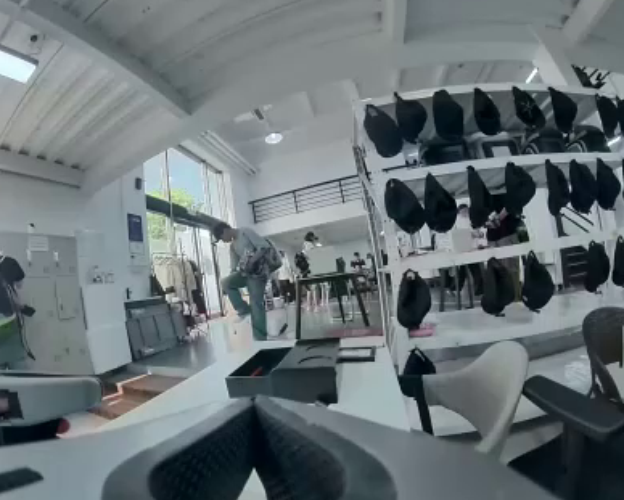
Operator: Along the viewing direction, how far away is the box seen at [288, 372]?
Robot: Its depth is about 0.47 metres.
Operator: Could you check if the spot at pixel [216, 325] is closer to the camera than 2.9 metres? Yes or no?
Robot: no
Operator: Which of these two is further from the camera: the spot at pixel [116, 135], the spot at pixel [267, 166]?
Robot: That's the spot at pixel [267, 166].
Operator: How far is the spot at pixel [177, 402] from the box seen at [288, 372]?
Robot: They're about 0.30 metres apart.
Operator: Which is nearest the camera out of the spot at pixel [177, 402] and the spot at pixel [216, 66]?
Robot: It looks like the spot at pixel [177, 402] is nearer.
